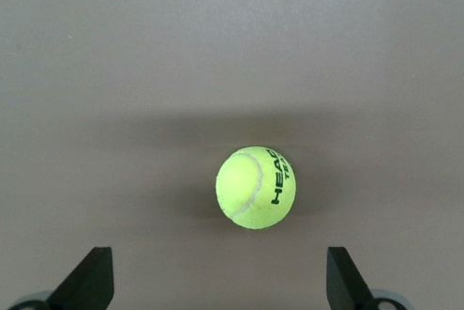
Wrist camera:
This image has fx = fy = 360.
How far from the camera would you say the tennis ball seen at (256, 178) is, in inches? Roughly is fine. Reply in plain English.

The camera is separated from the tennis ball seen at (256, 178) by 11 in.

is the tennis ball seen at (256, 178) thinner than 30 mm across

Nope.

